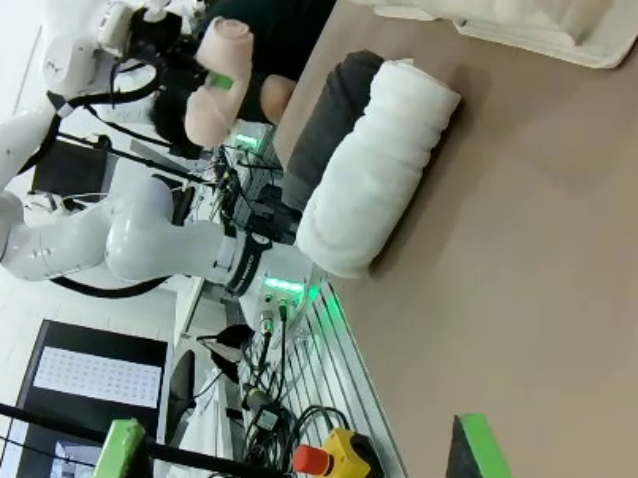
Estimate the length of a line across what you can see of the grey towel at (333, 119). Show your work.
Physical size ≈ 21.7 cm
Endpoints: (292, 208), (365, 52)
Size in the image = √((365 - 292)² + (208 - 52)²) = 172 px
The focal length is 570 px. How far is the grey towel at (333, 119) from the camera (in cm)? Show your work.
Depth = focal length × physical size / size in the image = 570 × 21.7 / 172 = 71.9 cm
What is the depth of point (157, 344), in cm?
151.0
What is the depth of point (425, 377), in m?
0.440
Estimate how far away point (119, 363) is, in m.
1.415
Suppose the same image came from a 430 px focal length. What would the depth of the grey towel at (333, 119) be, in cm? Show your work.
Depth = focal length × physical size / size in the image = 430 × 21.7 / 172 = 54.2 cm
